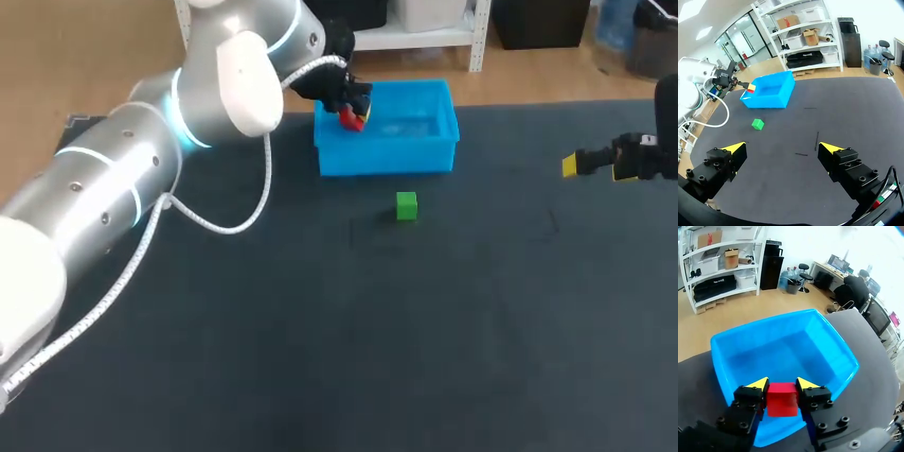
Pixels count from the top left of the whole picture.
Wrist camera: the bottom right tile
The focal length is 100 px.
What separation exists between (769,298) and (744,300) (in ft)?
1.38

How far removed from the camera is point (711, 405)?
10.7 centimetres

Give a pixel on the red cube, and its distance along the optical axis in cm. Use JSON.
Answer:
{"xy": [781, 399], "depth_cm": 8.1}

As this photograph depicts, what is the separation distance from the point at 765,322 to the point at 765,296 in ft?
5.20

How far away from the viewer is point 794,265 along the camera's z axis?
67.23 inches

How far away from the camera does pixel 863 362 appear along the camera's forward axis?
0.28m

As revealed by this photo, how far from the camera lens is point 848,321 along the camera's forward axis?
1.305ft

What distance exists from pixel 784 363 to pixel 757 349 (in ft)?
0.21

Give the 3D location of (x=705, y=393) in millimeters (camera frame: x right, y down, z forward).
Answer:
(-163, 107, 115)

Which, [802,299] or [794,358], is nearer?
[794,358]

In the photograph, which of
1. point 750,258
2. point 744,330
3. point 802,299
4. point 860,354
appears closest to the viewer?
point 744,330

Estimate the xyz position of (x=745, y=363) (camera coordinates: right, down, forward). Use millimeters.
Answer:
(-87, 47, 170)

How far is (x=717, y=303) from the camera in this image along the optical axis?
112.6 centimetres

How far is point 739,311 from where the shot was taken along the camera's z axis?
1.19m

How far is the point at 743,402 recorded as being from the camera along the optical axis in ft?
0.20

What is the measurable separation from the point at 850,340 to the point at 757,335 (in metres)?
0.32

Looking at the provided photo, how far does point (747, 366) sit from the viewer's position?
170 millimetres

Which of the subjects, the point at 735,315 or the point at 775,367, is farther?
the point at 735,315
